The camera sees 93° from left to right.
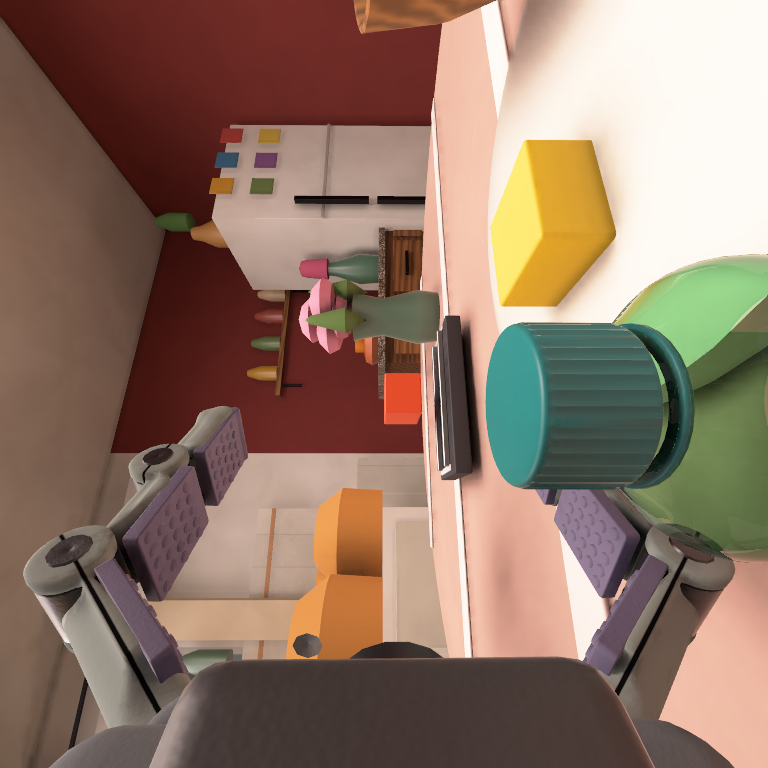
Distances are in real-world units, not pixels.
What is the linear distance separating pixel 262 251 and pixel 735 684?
271.8cm

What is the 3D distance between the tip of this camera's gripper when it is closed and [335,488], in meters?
2.689

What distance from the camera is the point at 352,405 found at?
290.7cm

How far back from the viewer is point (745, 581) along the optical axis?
112 mm

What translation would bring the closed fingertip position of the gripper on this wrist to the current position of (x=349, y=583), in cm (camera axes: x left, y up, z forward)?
(2.1, -10.8, 9.0)

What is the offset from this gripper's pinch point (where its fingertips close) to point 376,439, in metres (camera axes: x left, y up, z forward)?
(0.058, -0.415, 2.678)

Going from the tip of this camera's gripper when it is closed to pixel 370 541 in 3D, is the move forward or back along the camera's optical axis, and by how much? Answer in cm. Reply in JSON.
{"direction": "forward", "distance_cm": 13.9}

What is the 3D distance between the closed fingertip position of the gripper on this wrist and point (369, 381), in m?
2.840

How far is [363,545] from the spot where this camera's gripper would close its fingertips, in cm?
17.4

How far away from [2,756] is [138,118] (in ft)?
12.865

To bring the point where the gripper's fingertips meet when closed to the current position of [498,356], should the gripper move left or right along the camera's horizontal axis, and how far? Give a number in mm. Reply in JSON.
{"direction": "right", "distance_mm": 27}

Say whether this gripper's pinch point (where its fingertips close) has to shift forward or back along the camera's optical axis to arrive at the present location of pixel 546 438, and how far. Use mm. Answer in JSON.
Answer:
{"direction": "back", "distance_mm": 79}

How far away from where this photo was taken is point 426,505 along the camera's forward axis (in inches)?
102.18

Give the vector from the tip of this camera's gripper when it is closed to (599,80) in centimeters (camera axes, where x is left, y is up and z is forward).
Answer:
(-8.6, 13.9, 0.4)

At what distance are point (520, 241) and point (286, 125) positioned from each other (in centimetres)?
294.1

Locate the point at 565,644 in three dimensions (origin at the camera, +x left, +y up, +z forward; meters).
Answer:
(-0.111, -0.160, 0.221)

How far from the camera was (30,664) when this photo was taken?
2.142 metres

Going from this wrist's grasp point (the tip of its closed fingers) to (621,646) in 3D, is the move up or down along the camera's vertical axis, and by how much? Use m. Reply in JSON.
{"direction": "down", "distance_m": 0.026}

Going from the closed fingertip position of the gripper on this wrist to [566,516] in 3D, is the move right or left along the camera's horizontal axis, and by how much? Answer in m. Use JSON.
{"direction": "right", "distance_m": 0.054}

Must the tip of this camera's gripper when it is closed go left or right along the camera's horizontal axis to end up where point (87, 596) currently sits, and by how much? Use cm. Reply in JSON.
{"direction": "left", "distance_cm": 5.6}
